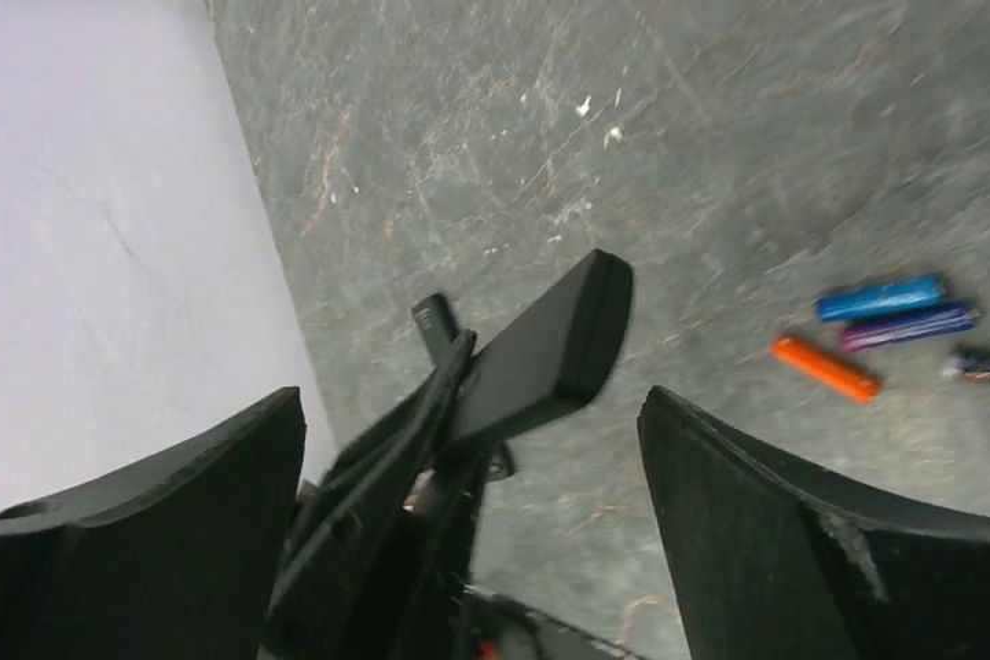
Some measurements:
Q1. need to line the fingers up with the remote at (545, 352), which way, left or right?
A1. Right.

